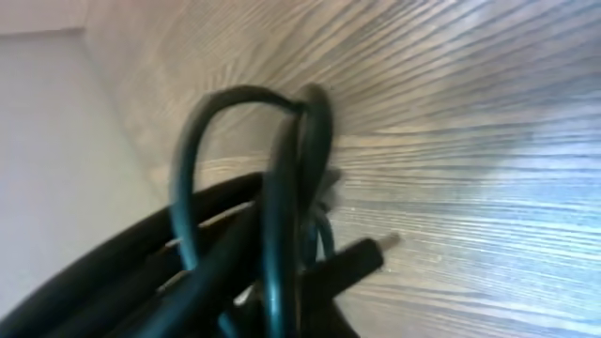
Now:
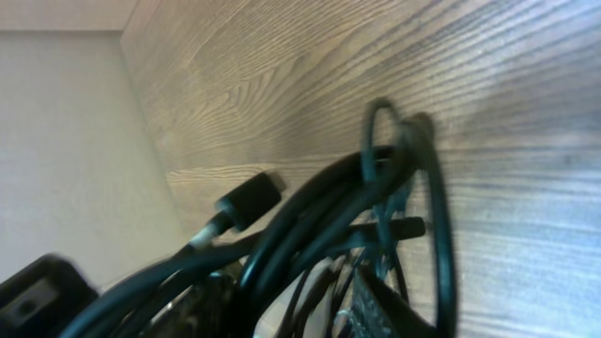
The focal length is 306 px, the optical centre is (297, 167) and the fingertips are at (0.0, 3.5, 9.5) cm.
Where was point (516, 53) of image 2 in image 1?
[470, 25]
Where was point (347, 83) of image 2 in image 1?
[308, 68]
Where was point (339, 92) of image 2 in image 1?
[301, 79]
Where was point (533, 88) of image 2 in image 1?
[492, 64]
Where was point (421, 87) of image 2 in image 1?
[379, 70]
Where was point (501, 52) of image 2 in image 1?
[456, 25]
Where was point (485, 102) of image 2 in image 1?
[444, 81]
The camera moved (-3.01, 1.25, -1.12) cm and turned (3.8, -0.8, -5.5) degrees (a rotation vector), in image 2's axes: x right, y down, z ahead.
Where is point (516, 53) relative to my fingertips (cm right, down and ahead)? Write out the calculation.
Same point in image 1: (470, 25)
Lens distortion: small
With the camera's turn undone = (470, 25) rotated by (-3.8, 0.8, 5.5) degrees = (483, 65)
Disparity in x = 483 - 516 = -33 px
Pixels from centre = 483 - 297 = 186 px
Depth = (focal length · move right - pixels from centre · move ahead) / disparity = (306 · (-3.01) - 186 · (-1.12)) / (-33) = (-921.06 - (-208.32)) / (-33) = -712.74 / (-33) = 21.6 cm
Right of the camera ≈ 15.6 cm
Down from the camera ≈ -8.2 cm
From the fingertips = (right, down, depth) - fingertips = (15.6, -8.2, 21.6) - (0.0, 3.5, 9.5) = (15.6, -11.7, 12.1) cm
Between the fingers? no
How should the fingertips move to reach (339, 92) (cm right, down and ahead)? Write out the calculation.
Same point in image 1: (301, 79)
Lens distortion: small
With the camera's turn undone = (301, 79) rotated by (-3.8, 0.8, 5.5) degrees = (312, 102)
Disparity in x = 312 - 339 = -27 px
Pixels from centre = 312 - 297 = 15 px
Depth = (focal length · move right - pixels from centre · move ahead) / disparity = (306 · (-3.01) - 15 · (-1.12)) / (-27) = (-921.06 - (-16.8)) / (-27) = -904.26 / (-27) = 33.5 cm
Right of the camera = (x - centre x) · depth / focal length = (339 - 297) · 33.5 / 306 = 4.6 cm
Down from the camera = (y - centre y) · depth / focal length = (92 - 167) · 33.5 / 306 = -8.2 cm
From the fingertips = (right, down, depth) - fingertips = (4.6, -8.2, 33.5) - (0.0, 3.5, 9.5) = (4.6, -11.7, 24.0) cm
Between the fingers? no
